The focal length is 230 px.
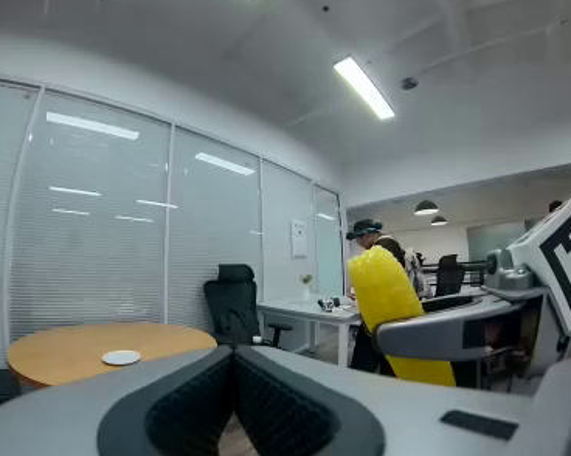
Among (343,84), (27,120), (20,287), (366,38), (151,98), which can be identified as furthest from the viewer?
(343,84)

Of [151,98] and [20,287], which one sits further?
[151,98]

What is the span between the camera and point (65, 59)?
1.057 meters

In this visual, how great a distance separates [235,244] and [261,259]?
1.208 feet

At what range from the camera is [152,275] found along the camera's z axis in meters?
1.487

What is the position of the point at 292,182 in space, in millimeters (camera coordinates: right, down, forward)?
(97, -587, 3014)

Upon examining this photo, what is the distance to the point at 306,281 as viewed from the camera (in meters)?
2.229

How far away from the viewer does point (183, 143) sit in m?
1.837

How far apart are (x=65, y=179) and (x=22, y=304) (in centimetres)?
85.5

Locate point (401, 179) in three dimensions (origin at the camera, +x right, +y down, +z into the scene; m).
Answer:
(1.852, -0.768, 3.666)

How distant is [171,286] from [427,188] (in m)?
3.646

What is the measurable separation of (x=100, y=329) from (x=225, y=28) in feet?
9.926

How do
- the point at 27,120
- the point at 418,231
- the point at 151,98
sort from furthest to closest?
the point at 418,231
the point at 151,98
the point at 27,120

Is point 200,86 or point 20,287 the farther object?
point 200,86

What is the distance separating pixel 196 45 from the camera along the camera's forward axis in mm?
2100

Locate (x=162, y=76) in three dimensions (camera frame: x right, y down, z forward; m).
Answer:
(-1.065, -1.423, 1.739)

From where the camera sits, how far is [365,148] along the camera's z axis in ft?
13.644

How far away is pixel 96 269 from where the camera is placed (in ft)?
3.898

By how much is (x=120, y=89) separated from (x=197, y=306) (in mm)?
1907

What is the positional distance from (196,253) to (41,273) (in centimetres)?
113.6

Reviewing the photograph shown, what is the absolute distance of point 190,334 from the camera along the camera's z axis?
1141 mm

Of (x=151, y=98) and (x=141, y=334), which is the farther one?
(x=151, y=98)

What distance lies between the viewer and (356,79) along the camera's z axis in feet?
6.842
